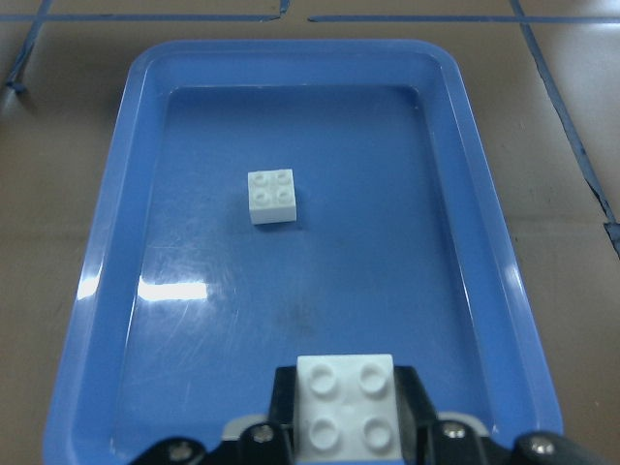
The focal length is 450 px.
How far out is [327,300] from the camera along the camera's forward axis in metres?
0.289

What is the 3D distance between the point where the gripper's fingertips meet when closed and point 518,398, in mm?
134

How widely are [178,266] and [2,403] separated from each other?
4.88 inches

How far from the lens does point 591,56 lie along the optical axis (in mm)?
421

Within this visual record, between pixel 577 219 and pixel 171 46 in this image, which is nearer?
pixel 577 219

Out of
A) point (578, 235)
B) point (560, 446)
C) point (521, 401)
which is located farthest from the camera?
point (578, 235)

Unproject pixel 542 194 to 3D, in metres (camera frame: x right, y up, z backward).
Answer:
(0.172, 0.027, -0.339)

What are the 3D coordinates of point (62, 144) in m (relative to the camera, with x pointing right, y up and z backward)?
(-0.200, 0.067, -0.353)

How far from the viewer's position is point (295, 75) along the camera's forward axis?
381 millimetres

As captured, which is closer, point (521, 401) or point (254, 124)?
point (521, 401)

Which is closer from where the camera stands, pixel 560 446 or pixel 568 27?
pixel 560 446

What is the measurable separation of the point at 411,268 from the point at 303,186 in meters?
0.099

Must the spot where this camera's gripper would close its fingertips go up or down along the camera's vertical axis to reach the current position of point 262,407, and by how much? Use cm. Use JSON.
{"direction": "down", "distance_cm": 4.2}

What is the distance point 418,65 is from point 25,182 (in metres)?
0.324

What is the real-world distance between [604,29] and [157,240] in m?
0.467

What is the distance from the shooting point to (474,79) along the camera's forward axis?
0.402 m

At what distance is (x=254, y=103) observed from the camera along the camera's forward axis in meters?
0.377

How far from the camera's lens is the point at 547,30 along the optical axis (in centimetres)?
44.1

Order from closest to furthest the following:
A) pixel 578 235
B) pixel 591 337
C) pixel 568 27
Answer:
pixel 591 337 → pixel 578 235 → pixel 568 27

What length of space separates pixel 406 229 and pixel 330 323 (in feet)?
0.290

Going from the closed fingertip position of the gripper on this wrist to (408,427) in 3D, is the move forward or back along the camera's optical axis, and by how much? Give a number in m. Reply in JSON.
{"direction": "back", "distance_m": 0.043}

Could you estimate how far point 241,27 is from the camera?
17.00 inches

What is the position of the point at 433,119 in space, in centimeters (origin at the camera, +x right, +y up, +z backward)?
(9.6, 9.0, -36.5)

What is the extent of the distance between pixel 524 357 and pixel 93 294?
0.243 meters

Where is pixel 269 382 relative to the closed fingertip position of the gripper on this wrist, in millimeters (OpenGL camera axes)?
(-38, -30, -103)

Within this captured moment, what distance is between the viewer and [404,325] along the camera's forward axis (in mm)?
282

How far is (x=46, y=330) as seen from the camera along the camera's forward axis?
27.7cm
